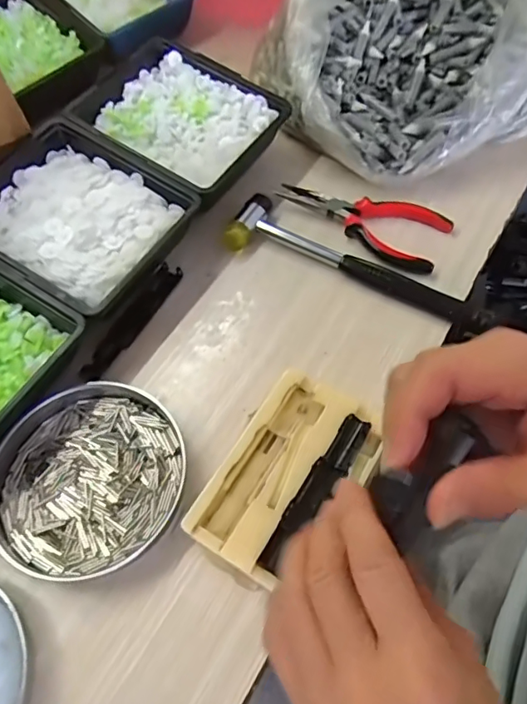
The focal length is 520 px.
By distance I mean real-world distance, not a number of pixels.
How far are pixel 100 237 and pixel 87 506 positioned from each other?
0.215 metres

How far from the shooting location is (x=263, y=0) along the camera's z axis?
0.607 metres

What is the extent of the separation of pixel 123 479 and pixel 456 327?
11.07 inches

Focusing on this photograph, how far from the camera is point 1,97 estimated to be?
1.402ft

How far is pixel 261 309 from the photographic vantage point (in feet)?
1.463

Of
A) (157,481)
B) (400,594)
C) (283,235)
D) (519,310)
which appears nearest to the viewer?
(400,594)

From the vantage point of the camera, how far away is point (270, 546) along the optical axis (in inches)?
13.10

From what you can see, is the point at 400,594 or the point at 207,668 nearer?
the point at 400,594

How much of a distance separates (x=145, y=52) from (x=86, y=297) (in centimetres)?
28.2

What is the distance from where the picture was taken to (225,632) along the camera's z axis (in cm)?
32.9

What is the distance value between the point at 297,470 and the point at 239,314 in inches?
5.98

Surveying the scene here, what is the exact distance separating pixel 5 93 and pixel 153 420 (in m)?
0.294

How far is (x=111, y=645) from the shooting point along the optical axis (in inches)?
12.91

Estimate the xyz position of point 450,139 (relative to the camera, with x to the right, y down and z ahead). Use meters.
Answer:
(0.169, -0.191, 0.472)

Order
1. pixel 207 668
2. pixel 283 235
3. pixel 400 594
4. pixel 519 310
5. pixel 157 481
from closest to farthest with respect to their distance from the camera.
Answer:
pixel 400 594, pixel 207 668, pixel 157 481, pixel 283 235, pixel 519 310

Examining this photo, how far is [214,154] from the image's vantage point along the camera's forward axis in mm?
475

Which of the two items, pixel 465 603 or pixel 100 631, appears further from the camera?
pixel 465 603

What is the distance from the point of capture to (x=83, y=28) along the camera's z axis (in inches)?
23.25

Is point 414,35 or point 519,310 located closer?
point 414,35

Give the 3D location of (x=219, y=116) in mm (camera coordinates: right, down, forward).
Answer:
(-41, -223, 497)

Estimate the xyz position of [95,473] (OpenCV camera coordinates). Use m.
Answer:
(-0.120, 0.086, 0.374)

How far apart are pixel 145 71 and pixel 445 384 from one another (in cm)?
46.6

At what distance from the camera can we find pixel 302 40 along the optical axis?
478 millimetres
